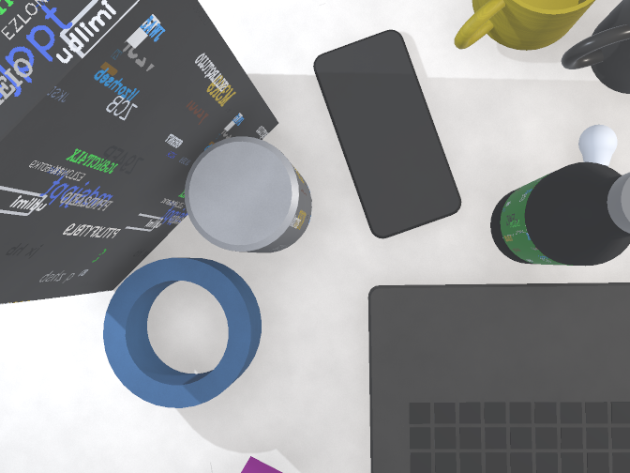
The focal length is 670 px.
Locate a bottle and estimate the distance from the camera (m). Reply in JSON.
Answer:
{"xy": [587, 213], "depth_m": 0.332}

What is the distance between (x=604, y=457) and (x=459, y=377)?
12.2 cm

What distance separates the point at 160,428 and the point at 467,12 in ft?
1.35

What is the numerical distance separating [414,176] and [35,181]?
0.30 meters

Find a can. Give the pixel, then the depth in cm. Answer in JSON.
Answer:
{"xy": [247, 196], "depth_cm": 42.4}

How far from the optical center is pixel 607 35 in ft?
1.43

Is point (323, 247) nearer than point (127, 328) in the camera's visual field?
No

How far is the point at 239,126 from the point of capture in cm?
46.1

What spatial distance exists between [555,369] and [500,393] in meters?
0.05

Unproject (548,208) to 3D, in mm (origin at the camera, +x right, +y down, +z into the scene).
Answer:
(131, -15, 368)

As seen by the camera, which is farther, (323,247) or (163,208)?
(323,247)

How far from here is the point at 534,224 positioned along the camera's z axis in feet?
1.25

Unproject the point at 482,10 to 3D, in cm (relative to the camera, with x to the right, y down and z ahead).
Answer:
(11.6, -15.6, 45.7)

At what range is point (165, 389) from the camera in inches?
19.16

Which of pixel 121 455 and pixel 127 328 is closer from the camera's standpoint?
pixel 127 328

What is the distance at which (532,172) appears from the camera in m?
0.52

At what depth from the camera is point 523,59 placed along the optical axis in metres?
0.52

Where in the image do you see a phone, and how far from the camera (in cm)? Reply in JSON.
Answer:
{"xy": [387, 134], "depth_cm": 52.0}

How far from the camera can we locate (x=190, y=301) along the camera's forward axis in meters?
0.54

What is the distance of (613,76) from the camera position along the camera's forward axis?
49.4 centimetres
